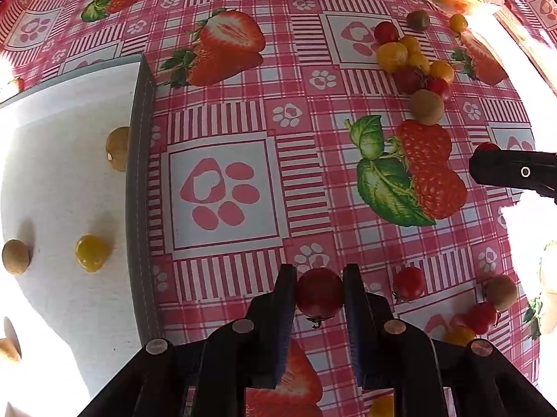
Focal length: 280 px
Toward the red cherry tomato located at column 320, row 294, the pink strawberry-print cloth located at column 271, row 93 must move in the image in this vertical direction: down.
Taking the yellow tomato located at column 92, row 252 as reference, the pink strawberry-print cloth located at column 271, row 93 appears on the right side in the photo.
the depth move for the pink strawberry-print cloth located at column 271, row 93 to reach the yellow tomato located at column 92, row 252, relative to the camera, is closer
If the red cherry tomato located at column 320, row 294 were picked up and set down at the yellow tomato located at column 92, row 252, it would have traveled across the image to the left.
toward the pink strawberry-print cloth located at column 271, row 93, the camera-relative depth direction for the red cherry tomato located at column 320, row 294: farther
